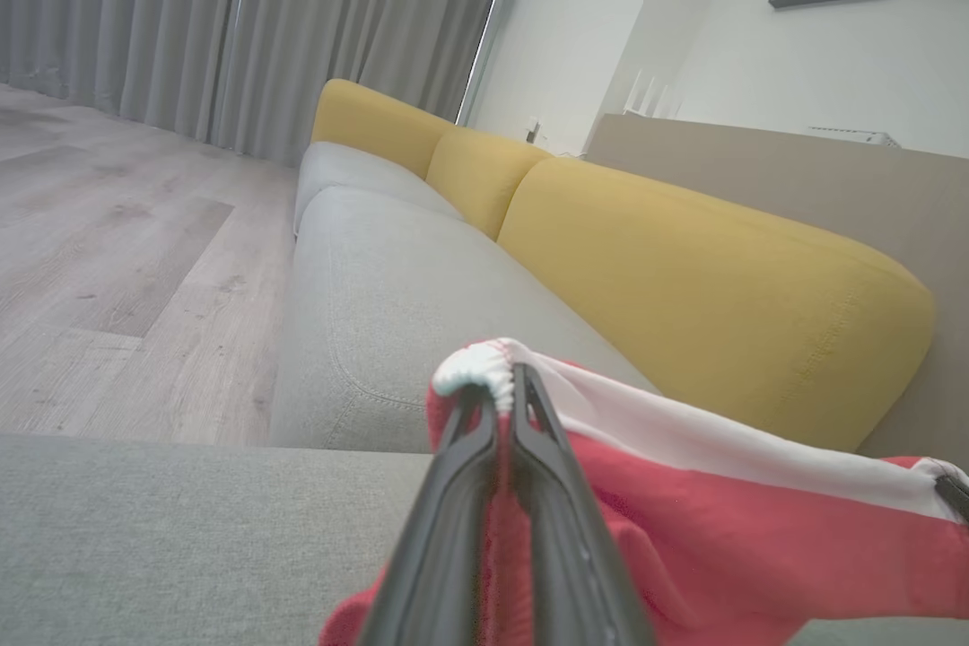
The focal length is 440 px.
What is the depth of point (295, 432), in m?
0.46
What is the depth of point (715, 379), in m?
0.70
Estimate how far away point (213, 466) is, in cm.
25.2
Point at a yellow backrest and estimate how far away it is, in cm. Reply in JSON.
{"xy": [769, 319], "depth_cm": 64.7}
